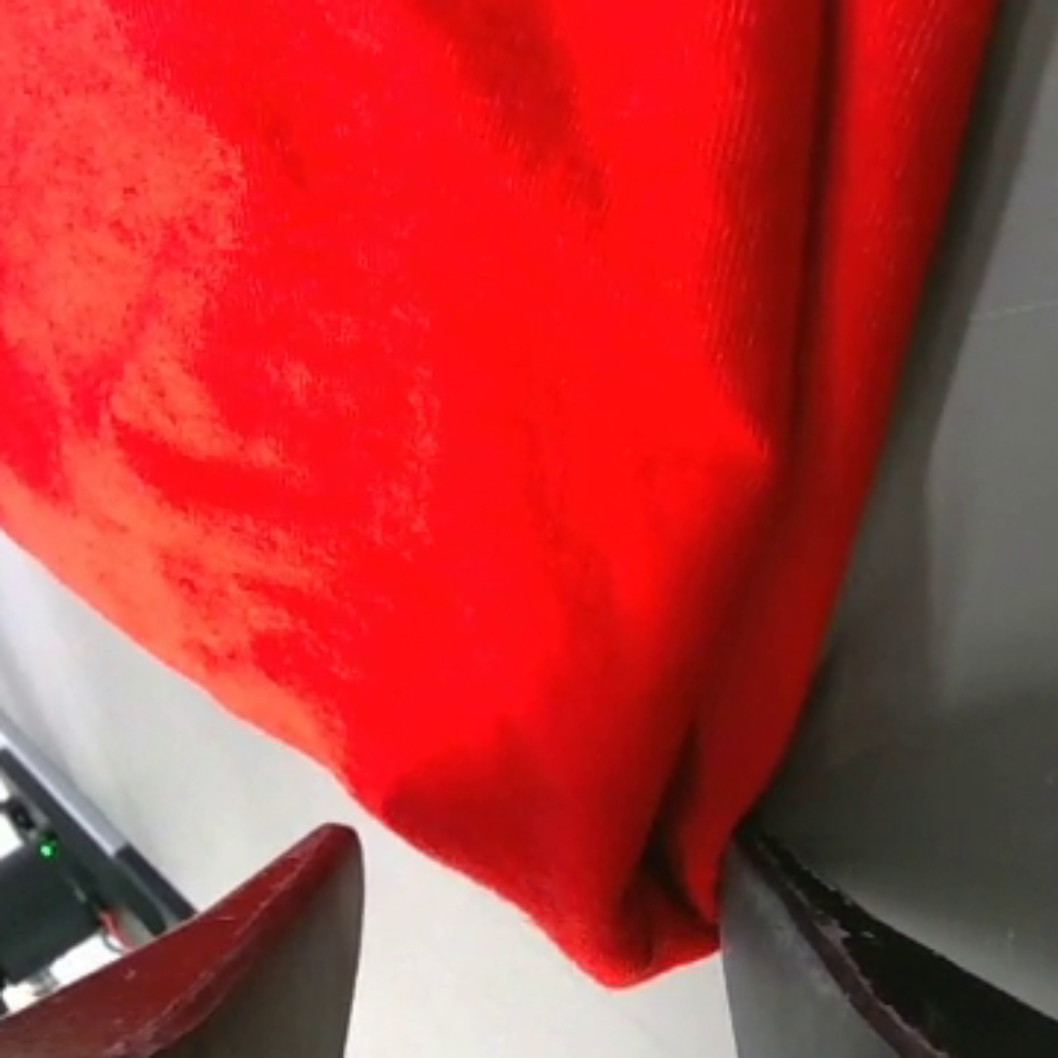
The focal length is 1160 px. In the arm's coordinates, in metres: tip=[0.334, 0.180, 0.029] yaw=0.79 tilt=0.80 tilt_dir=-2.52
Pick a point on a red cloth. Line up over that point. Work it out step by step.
Red cloth: at (415, 339)
Where the gripper would land: (541, 844)
Offset right in the picture: about -0.014 m
Offset up in the picture: about 0.065 m
Picture right, in the arm's axes = (cos(yaw), sin(yaw)) = (cos(0.79), sin(0.79)) = (0.704, 0.710)
Picture up, in the arm's axes = (-sin(yaw), cos(yaw)) = (-0.710, 0.704)
Move = offset right * picture right + offset up * picture up = -0.014 * (0.704, 0.710) + 0.065 * (-0.710, 0.704) = (-0.056, 0.036) m
Goal = tip + move = (0.334, 0.180) + (-0.056, 0.036) = (0.278, 0.216) m
Length of the move = sqrt((-0.056)^2 + 0.036^2) = 0.067 m
Lined up before moving (within 0.02 m)? 0.067 >= 0.02, so no
